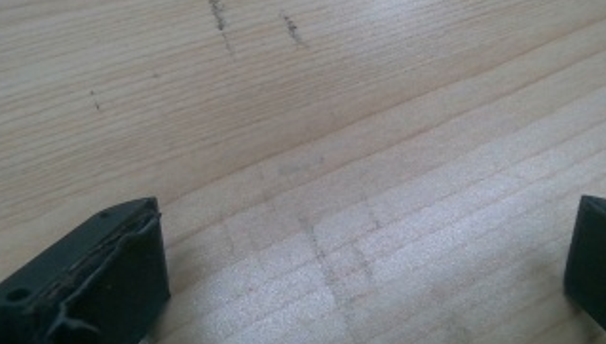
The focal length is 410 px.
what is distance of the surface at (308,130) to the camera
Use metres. The surface at (308,130) sits about 0.116 m away.
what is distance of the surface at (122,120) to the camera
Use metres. The surface at (122,120) sits about 0.121 m away.
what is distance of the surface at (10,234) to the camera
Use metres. The surface at (10,234) sits about 0.106 m away.
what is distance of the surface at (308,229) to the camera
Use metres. The surface at (308,229) sits about 0.102 m away.
